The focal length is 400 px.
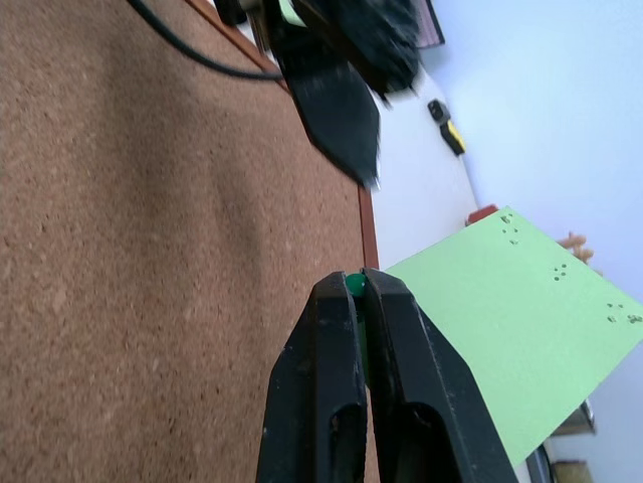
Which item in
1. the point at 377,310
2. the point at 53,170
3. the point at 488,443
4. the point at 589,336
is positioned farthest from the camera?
the point at 53,170

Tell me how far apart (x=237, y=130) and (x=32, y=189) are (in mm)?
128

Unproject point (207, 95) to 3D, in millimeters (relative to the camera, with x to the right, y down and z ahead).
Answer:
(-65, -88, 236)

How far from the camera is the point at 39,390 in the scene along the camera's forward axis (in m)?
0.119

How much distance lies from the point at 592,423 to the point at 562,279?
17.86 inches

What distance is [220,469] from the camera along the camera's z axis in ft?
0.505

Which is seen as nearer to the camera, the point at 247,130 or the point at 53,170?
the point at 53,170

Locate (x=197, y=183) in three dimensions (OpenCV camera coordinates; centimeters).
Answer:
(-6.1, -3.0, 20.2)

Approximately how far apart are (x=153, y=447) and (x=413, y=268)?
11.0 centimetres

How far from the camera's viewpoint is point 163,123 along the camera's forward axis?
0.658ft

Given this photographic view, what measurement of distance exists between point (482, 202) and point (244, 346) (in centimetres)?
70.4

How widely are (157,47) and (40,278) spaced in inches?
5.89

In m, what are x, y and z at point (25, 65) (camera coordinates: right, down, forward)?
(-0.117, -0.071, 0.157)

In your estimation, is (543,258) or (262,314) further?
(262,314)

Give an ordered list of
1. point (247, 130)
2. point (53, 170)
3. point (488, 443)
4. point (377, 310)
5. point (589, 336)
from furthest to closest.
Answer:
point (247, 130), point (53, 170), point (589, 336), point (377, 310), point (488, 443)

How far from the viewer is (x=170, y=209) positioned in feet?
0.599

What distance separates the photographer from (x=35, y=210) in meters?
0.137

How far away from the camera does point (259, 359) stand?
0.623 feet

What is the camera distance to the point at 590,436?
0.531 metres

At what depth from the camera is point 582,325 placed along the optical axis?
0.113 meters

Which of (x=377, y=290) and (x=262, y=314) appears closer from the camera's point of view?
(x=377, y=290)

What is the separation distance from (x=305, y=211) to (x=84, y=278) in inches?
6.08

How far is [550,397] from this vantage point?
10.0 cm
